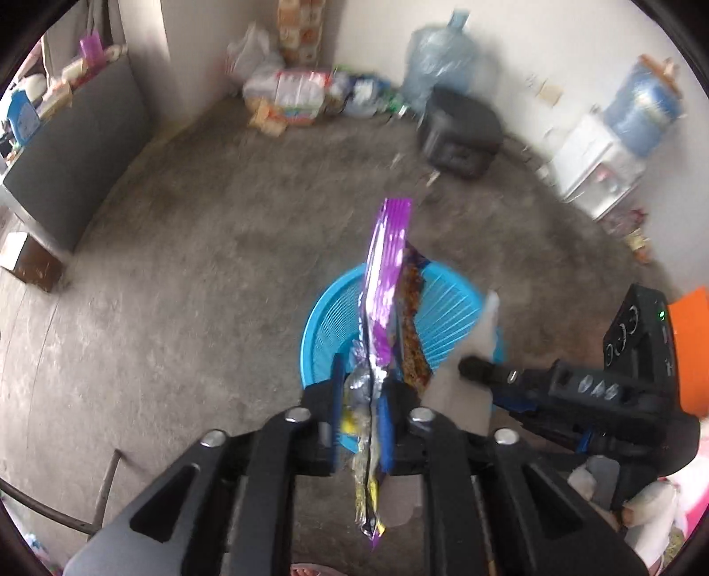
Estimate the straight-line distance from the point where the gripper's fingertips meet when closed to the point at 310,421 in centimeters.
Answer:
5.1

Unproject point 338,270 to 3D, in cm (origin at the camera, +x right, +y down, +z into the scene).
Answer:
(-3.6, -5.8, 58.5)

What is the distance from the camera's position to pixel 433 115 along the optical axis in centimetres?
58.0

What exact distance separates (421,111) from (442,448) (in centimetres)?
103.9

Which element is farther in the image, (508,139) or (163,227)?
(508,139)

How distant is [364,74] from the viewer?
89.6cm

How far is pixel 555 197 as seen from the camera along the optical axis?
32.42 inches

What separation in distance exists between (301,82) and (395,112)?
0.355 metres

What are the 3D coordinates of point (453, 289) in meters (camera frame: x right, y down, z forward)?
(0.135, -0.012, 0.359)

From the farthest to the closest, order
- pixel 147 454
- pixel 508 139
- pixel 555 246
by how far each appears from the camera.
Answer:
pixel 508 139
pixel 555 246
pixel 147 454

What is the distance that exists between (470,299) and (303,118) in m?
0.771

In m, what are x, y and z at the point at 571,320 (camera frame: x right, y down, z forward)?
(0.646, 0.066, 0.624)

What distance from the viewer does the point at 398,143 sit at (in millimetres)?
769

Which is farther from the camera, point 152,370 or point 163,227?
point 163,227

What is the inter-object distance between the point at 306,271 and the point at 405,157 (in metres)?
0.488

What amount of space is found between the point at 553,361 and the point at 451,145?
0.640 m

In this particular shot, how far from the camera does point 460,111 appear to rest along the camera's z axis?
58.1 centimetres

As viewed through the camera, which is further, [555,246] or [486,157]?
[555,246]

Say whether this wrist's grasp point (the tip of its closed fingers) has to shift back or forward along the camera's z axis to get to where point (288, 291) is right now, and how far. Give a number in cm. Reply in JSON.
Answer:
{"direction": "forward", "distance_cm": 42.5}

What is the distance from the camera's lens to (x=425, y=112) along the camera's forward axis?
63.9cm

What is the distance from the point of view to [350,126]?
0.777 m

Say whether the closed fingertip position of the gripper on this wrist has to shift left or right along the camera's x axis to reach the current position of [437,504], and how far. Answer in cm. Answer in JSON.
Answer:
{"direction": "right", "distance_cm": 1.9}

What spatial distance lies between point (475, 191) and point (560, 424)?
779 millimetres

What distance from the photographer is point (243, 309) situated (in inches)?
20.86

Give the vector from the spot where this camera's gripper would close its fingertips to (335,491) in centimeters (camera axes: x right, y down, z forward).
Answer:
(-3.7, 33.5, 29.5)

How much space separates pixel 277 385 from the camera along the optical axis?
487 mm

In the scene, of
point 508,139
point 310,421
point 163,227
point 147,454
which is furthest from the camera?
point 508,139
